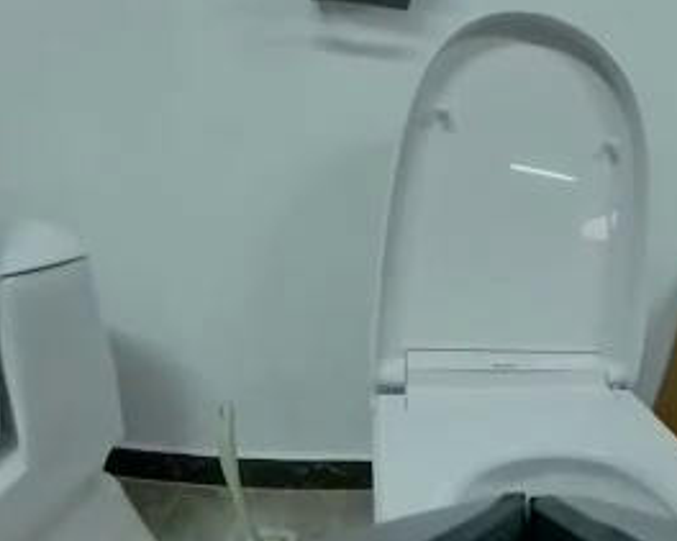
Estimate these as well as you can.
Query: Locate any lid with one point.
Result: (511, 183)
